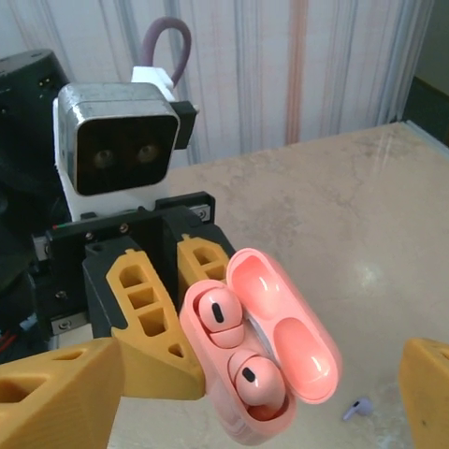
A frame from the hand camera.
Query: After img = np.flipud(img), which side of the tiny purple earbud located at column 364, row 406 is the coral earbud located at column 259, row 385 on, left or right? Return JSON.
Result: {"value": "left"}
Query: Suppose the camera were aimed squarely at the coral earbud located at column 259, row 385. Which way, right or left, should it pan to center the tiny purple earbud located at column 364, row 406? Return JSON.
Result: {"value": "right"}
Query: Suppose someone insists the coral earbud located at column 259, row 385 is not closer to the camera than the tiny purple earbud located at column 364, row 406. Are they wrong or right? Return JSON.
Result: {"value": "wrong"}
